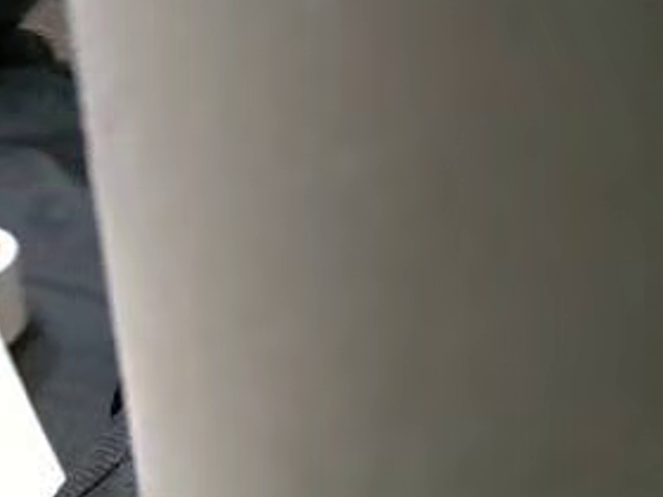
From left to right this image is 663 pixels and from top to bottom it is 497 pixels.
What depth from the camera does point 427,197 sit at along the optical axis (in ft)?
0.153

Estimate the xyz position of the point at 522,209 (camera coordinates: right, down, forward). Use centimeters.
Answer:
(0.9, -0.2, 4.6)

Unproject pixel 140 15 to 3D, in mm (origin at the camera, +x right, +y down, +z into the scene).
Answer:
(-10, -12, 49)

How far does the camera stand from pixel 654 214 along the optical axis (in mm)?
45

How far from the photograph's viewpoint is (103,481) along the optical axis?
7.4 cm

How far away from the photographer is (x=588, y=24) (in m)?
0.042

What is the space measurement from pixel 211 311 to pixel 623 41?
0.027m

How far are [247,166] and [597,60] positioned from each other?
0.059 feet

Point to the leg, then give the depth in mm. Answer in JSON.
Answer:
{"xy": [531, 176], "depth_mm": 45}

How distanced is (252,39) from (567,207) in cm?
1.7

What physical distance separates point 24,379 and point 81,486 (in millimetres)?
260

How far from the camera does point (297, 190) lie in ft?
0.159

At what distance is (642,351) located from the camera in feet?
0.159

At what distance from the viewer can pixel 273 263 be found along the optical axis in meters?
0.051

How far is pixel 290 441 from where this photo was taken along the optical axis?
55 mm
